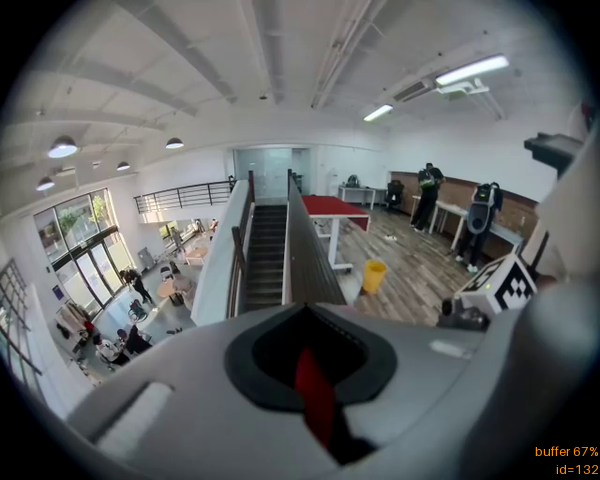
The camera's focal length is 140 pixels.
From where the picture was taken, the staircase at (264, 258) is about 3.4 meters away.
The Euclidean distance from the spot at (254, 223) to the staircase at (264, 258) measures 1.1 meters.
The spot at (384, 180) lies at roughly 4.4 meters from the camera.
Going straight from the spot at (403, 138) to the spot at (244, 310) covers 6.2 meters.
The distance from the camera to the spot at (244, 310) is 2.6 meters.
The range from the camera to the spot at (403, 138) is 3.2 meters.
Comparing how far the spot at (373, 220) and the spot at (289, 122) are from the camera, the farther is the spot at (289, 122).
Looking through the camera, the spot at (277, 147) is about 4.6 meters away.
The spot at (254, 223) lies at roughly 3.9 meters from the camera.
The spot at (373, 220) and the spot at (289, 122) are 3.7 meters apart.
